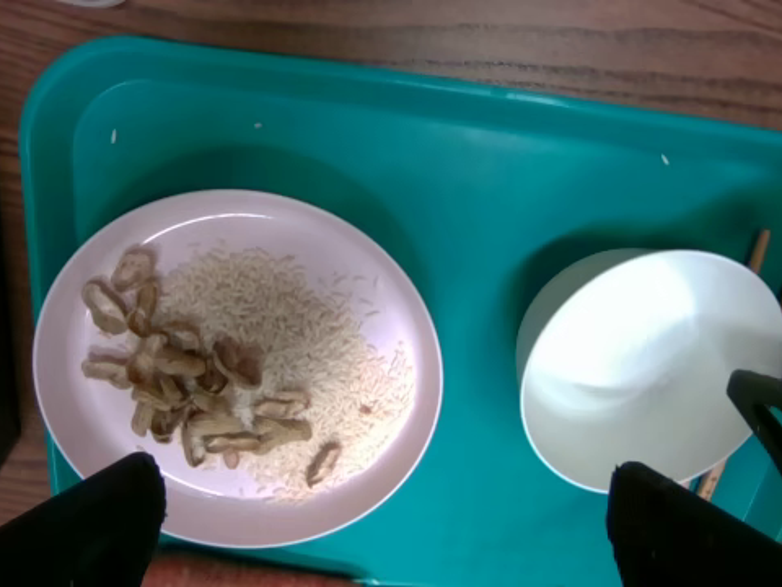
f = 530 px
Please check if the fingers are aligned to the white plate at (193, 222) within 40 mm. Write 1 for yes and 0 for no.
0
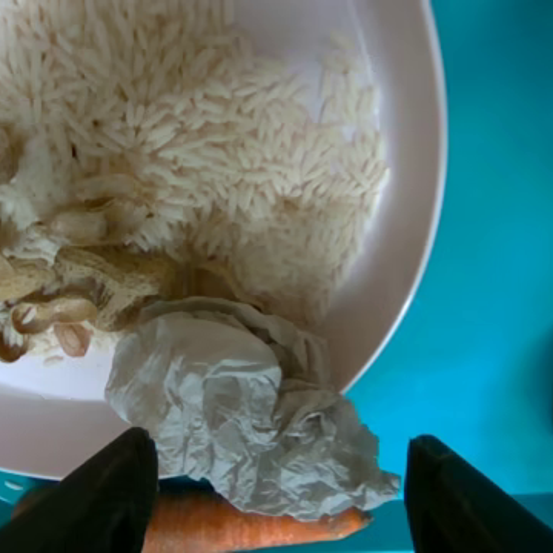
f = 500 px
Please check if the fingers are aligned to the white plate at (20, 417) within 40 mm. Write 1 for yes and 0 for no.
0
